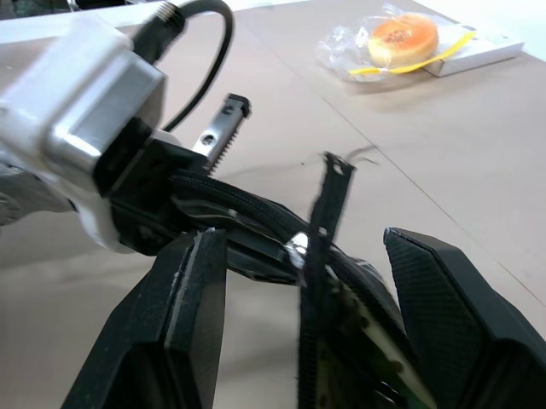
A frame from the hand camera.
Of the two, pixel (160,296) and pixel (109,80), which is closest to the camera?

Pixel (160,296), it seems.

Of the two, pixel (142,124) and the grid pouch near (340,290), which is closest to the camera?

The grid pouch near (340,290), it seems.

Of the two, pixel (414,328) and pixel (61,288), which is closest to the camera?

Pixel (414,328), it seems.

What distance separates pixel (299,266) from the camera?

I'd say 8.9 centimetres.

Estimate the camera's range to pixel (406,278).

It's 8.8 centimetres away.

